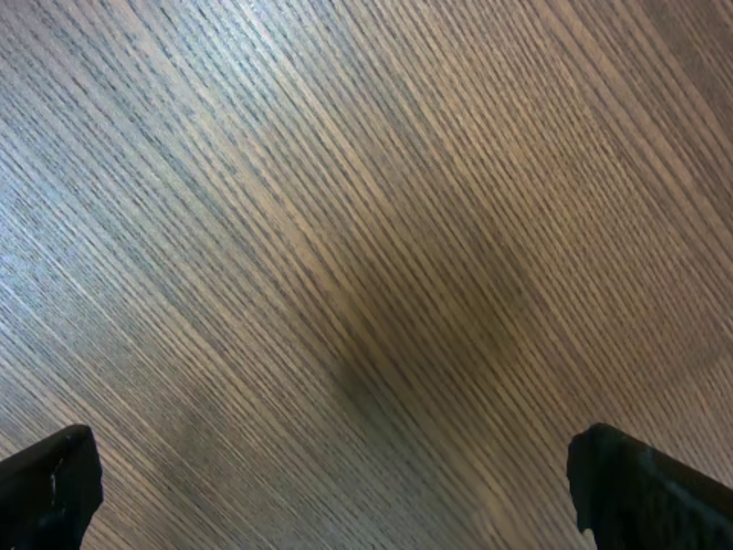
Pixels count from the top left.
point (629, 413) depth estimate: 6.4in.
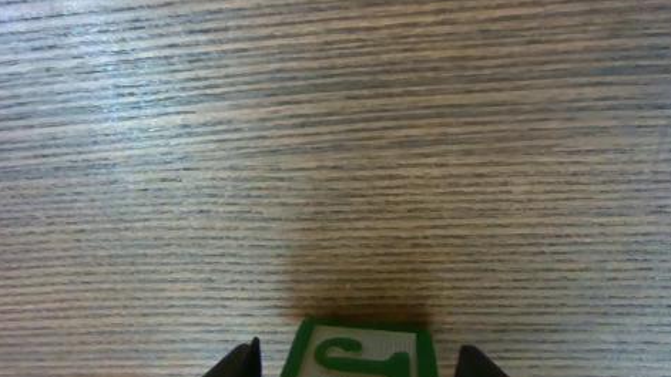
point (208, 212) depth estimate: 4.1in.
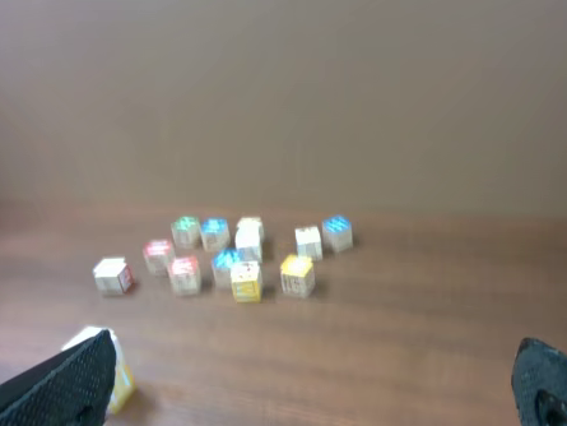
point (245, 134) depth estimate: 26.3in.
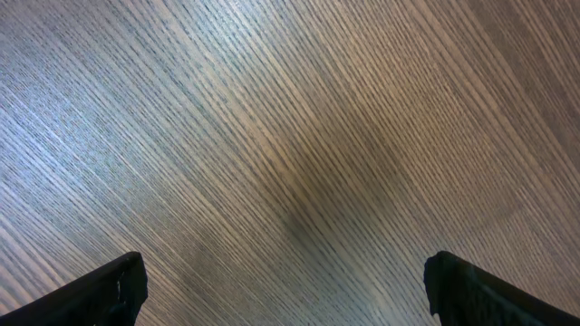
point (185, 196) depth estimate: 5.9in.
